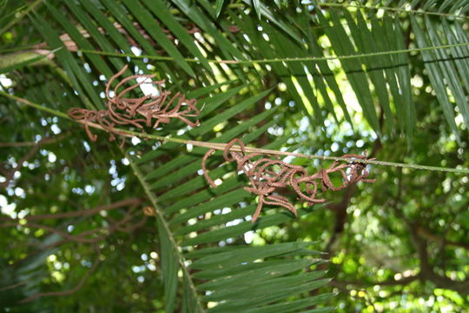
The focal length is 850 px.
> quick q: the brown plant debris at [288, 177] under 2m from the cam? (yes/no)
Yes
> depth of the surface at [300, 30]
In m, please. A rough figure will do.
About 1.5m
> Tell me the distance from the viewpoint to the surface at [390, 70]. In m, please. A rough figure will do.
About 1.5m
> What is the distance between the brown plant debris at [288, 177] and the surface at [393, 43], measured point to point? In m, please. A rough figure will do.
About 0.5m
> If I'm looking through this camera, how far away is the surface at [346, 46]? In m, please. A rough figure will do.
About 1.5m
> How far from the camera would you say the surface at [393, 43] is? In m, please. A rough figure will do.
About 1.5m
